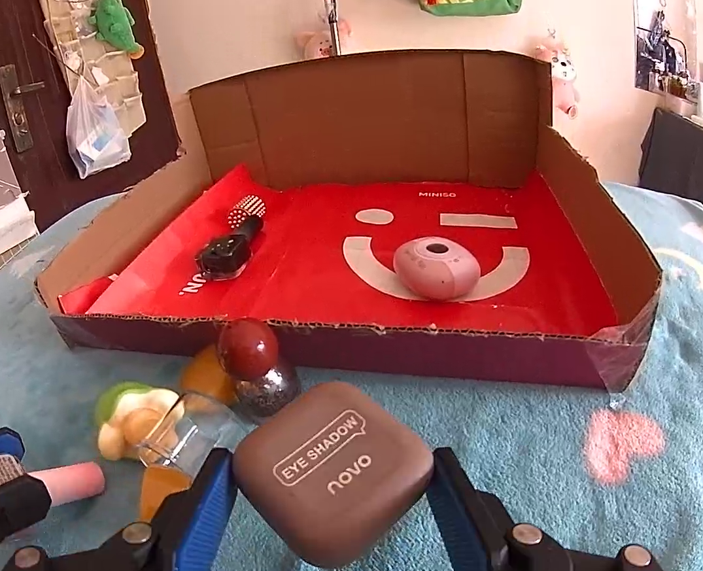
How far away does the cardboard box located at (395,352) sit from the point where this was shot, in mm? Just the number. 174
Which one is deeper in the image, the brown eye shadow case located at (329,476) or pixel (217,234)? pixel (217,234)
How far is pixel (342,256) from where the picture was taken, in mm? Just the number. 287
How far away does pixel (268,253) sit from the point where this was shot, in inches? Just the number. 11.9
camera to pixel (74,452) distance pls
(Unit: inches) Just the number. 6.5
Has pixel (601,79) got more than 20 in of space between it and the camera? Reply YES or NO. YES
